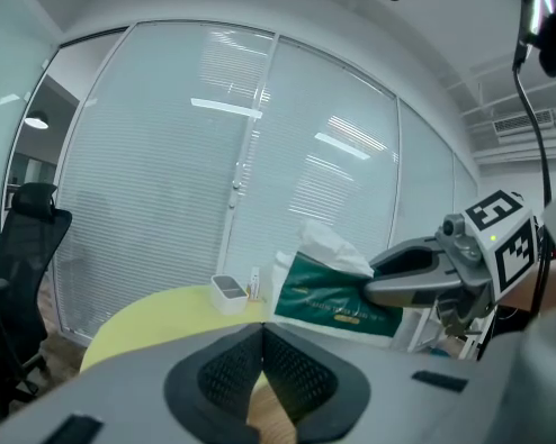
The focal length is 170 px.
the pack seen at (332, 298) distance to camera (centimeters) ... 15.3
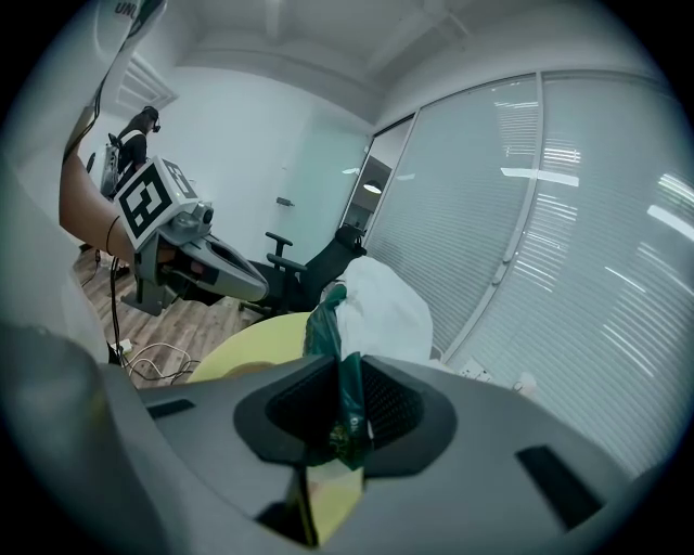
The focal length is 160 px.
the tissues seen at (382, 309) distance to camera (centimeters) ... 11.8
